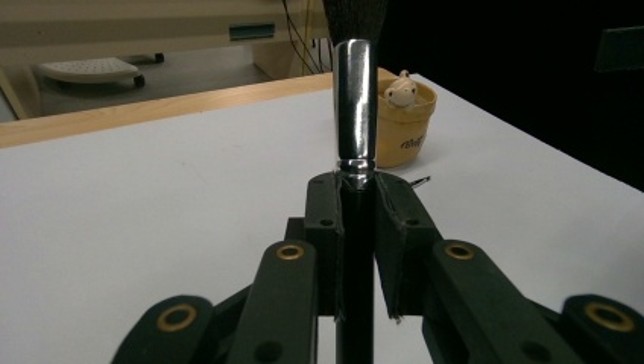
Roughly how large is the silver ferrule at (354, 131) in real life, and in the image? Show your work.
Physical size ≈ 3.9 cm
Opposite edges: (354, 40), (354, 187)
Size in the image = 187 - 40 = 147 px
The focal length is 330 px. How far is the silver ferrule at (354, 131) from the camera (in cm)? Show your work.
Distance from the camera = focal length · physical size / size in the image = 330 · 3.9 / 147 = 8.8 cm
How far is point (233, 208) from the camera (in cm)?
30.1
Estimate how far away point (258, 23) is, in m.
1.466
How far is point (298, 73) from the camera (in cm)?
173.3
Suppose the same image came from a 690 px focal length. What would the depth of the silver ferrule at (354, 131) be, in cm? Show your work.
Distance from the camera = focal length · physical size / size in the image = 690 · 3.9 / 147 = 18.3 cm
